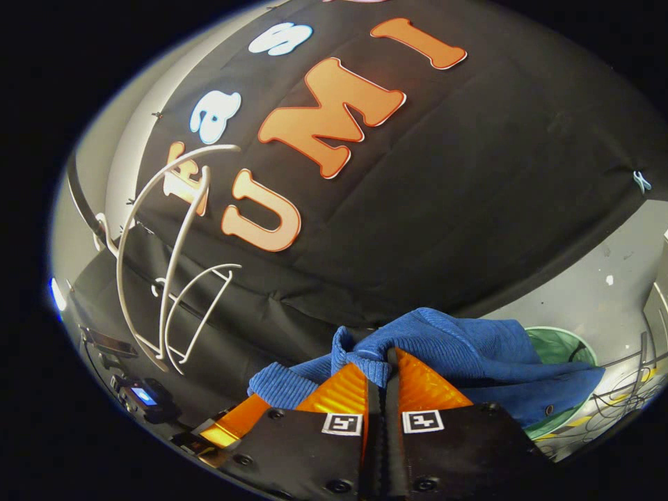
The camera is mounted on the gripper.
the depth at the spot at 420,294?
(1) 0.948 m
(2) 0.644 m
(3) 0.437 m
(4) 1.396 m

1

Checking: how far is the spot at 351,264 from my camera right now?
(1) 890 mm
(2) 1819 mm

1

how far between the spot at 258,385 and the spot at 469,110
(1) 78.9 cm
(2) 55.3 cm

1

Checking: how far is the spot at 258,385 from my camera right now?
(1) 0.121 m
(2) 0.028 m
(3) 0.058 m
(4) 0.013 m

1

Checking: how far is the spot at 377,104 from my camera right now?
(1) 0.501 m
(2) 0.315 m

1

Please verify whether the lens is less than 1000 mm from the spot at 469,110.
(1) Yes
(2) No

1

